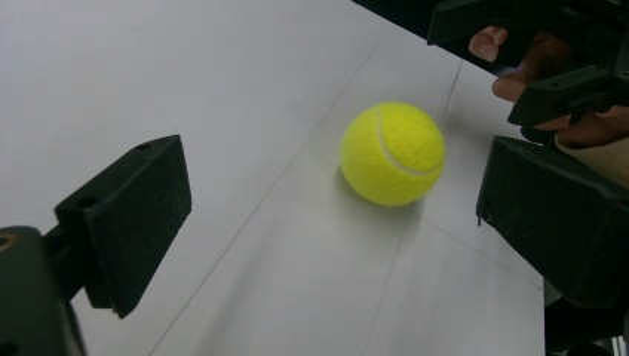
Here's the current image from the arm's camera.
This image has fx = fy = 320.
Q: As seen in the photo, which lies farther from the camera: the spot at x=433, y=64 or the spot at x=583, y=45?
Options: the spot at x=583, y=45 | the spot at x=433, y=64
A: the spot at x=433, y=64
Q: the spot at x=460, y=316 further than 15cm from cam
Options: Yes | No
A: Yes
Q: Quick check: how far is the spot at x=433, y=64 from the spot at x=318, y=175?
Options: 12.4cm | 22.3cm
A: 22.3cm
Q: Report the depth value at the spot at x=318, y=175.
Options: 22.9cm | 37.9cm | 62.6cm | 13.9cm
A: 22.9cm
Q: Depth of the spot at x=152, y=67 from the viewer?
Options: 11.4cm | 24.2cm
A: 24.2cm
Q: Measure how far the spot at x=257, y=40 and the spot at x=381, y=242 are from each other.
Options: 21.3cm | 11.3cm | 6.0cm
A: 21.3cm
